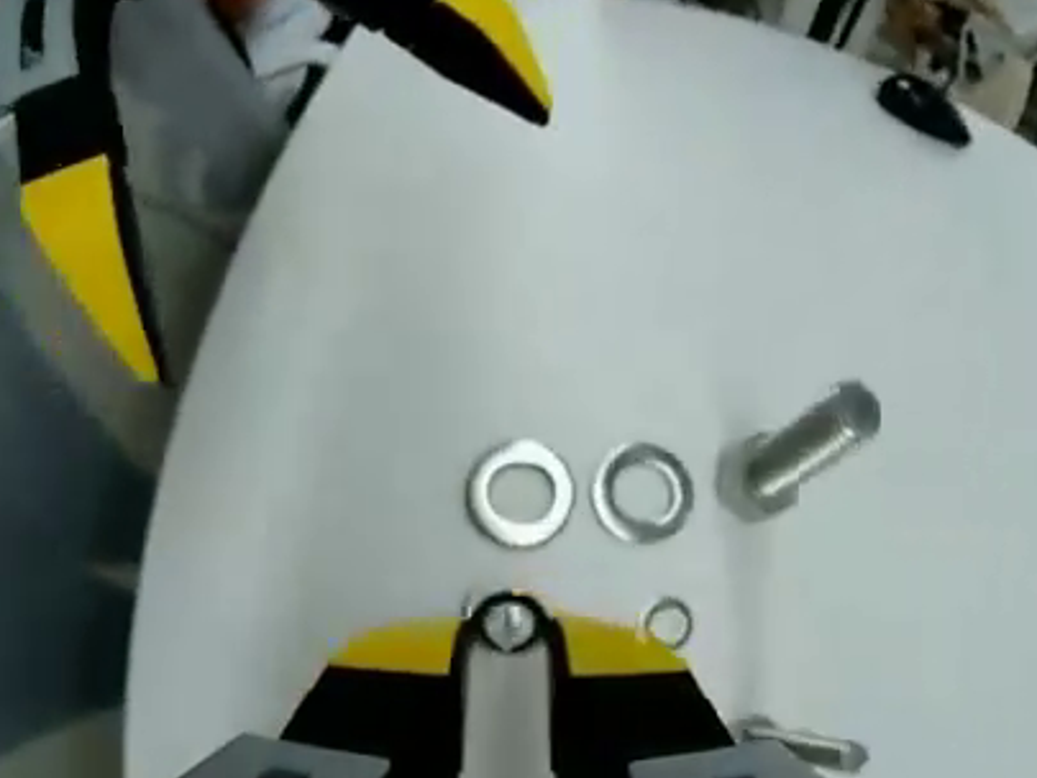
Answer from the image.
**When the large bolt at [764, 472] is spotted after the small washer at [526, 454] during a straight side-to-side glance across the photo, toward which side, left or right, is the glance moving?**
right

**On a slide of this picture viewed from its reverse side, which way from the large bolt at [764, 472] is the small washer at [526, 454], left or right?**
right

